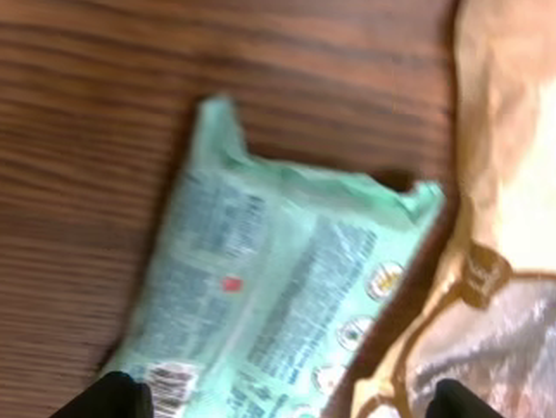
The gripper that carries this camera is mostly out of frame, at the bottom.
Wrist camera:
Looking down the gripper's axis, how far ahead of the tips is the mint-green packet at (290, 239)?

6.7 centimetres

